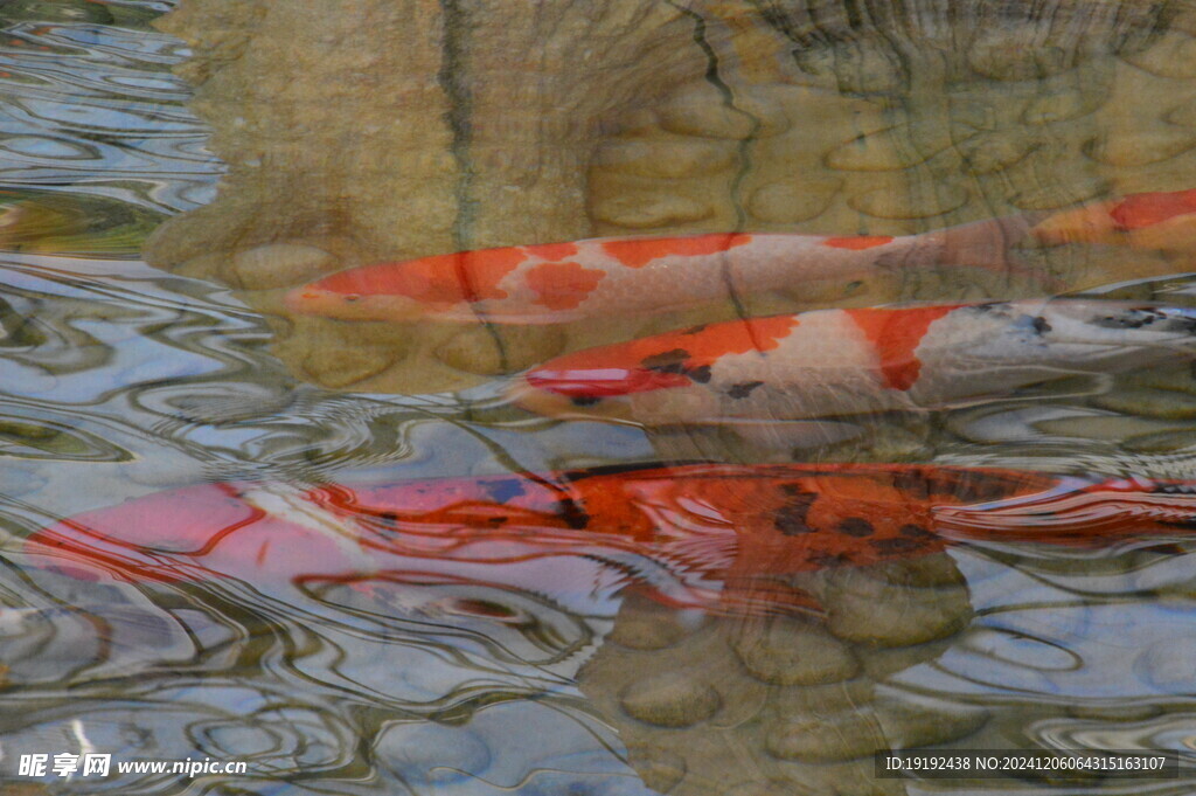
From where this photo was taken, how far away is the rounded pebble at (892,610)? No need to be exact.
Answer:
The range from the camera to the rounded pebble at (892,610) is 74 cm.
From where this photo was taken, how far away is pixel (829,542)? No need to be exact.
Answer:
The range from the camera to pixel (829,542) is 76 cm.
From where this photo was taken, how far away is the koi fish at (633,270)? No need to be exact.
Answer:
The range from the camera to the koi fish at (633,270) is 98 cm.
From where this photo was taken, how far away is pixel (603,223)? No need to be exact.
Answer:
The range from the camera to pixel (603,223) is 103 cm.
